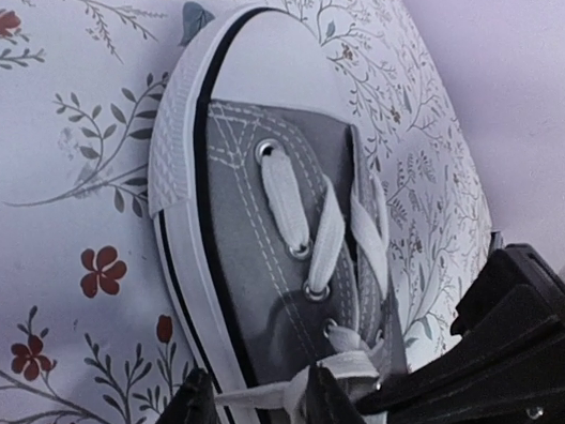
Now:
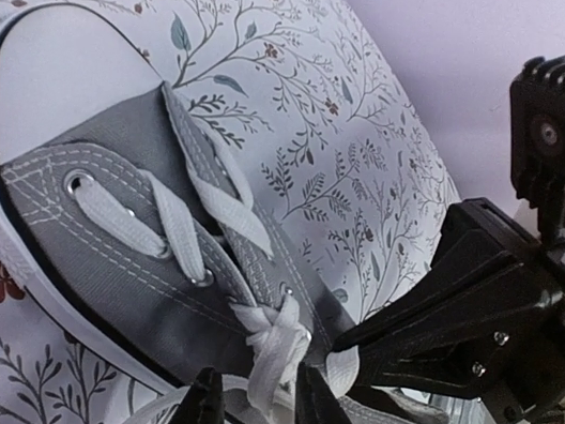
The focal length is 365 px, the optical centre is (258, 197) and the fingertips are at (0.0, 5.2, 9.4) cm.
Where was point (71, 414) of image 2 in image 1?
[156, 416]
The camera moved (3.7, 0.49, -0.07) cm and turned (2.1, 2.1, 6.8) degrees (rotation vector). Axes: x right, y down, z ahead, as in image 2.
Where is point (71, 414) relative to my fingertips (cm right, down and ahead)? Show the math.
Match in image 1: (156, 416)
Lens distortion: too large to triangulate
Estimated depth ≈ 10.1 cm
Right of the camera ≈ -6.6 cm
Down from the camera ≈ 7.6 cm
From the fingertips = (right, down, depth) − fingertips = (-6.6, 7.6, 10.1) − (0.0, 5.2, 9.4) = (-6.6, 2.4, 0.7) cm
Would the fingertips close on that exact spot? no
